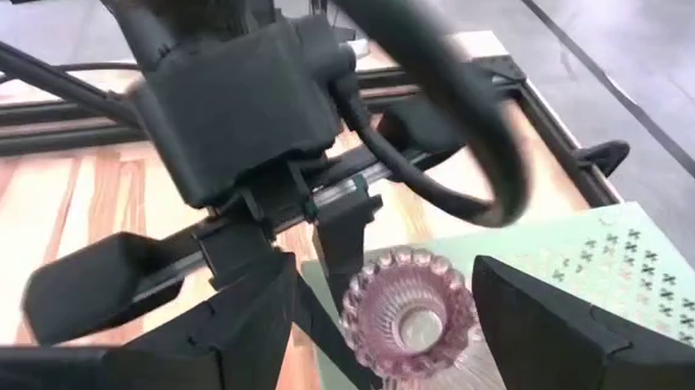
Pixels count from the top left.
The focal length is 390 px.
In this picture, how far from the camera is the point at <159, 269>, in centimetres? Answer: 14.9 cm or so.
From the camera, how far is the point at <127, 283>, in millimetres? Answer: That's 135 mm.
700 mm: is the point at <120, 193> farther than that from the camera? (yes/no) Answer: No.
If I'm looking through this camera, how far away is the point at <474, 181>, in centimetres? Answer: Somewhere near 47.4 cm.
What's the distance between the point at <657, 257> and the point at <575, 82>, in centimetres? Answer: Around 223.7 cm, point to point.
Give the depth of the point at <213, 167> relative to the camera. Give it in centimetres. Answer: The depth is 9.5 cm.
